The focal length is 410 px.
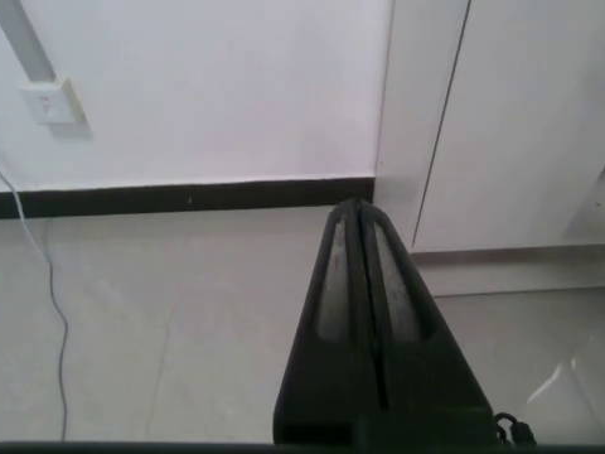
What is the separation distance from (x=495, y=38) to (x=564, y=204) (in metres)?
0.326

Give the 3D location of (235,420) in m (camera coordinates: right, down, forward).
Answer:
(-0.108, 0.308, 0.653)

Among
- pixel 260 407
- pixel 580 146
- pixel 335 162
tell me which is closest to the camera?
pixel 580 146

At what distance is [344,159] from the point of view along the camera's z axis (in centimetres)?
89.4

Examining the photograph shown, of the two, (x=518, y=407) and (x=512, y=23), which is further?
(x=518, y=407)

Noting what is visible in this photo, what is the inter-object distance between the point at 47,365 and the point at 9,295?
18.7 centimetres

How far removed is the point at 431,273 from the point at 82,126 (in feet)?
2.373

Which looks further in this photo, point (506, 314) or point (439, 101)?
point (506, 314)

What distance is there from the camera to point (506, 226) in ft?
2.150

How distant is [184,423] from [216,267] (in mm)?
300

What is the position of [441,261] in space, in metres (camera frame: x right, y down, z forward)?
(0.271, 0.068, 0.791)

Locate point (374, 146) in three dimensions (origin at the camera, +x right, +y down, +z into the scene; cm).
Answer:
(15.4, -17.1, 87.9)

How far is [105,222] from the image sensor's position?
0.928 m

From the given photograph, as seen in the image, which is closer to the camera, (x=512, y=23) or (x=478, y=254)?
(x=512, y=23)

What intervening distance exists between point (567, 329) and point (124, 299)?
2.798ft

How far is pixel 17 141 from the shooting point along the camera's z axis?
81.5 centimetres

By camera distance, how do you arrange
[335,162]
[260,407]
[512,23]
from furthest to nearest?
[335,162]
[260,407]
[512,23]

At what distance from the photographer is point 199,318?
30.48 inches

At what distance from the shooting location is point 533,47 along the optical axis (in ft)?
1.484

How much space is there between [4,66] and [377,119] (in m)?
0.666

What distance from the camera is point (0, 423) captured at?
0.660 metres

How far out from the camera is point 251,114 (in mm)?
808

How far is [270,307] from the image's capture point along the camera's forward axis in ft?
2.589
